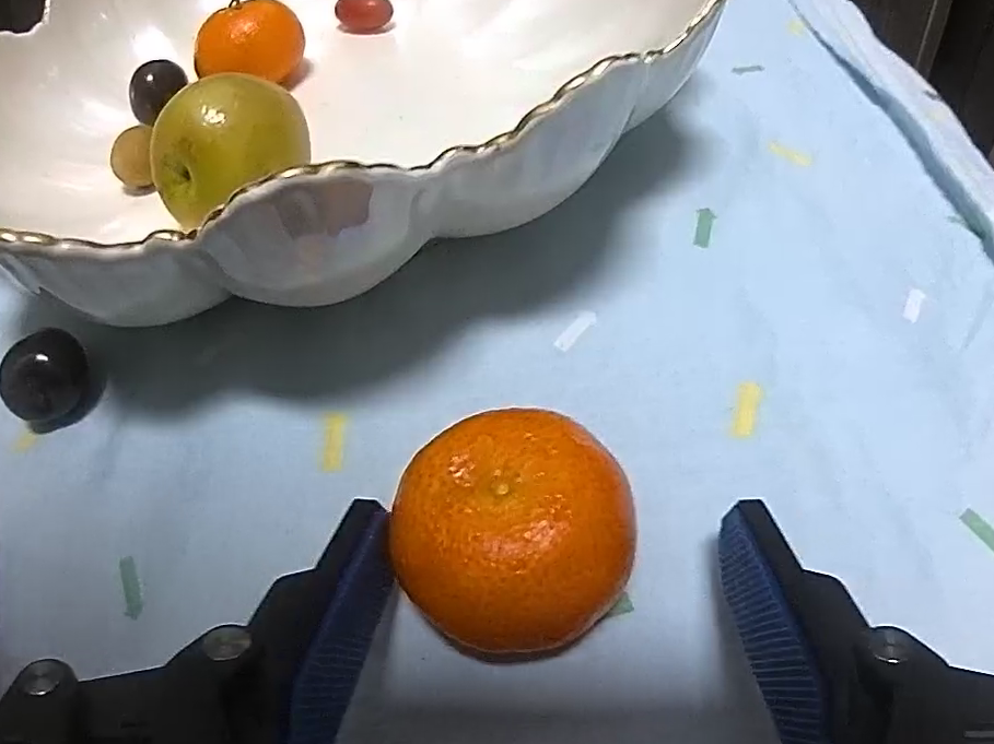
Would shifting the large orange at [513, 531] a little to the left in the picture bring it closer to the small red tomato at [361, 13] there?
yes
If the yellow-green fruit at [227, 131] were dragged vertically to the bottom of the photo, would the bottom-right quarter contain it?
no
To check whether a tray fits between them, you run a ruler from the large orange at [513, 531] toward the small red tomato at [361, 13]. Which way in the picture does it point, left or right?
left
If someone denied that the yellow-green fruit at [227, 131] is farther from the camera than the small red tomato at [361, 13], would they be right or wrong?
right
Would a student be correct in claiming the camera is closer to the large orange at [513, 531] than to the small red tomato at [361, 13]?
yes
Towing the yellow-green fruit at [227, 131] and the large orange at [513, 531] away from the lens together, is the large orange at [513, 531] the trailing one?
yes
